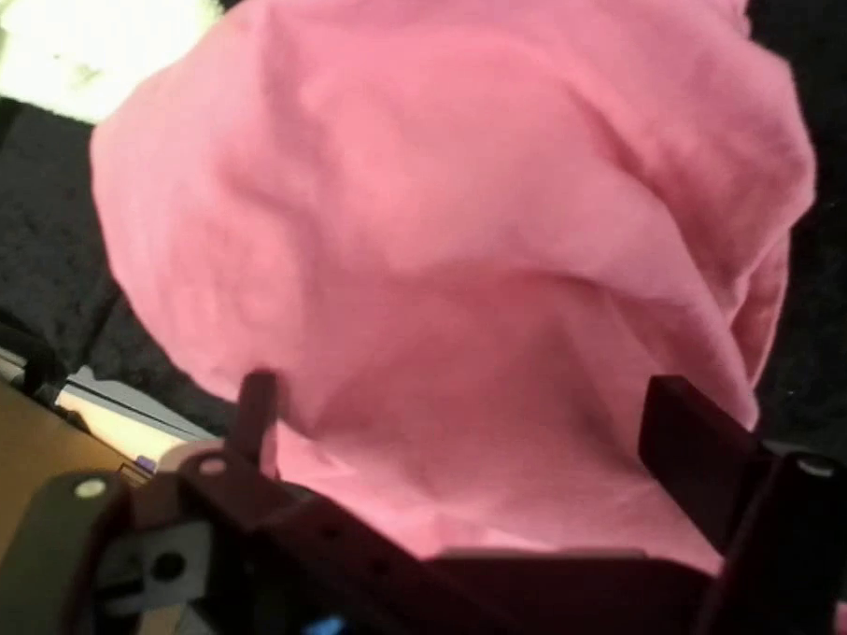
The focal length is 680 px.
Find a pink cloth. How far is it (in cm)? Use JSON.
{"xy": [452, 183], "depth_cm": 17.0}
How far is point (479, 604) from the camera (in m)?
0.07
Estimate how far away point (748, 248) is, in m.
0.18
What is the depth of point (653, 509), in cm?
16.6
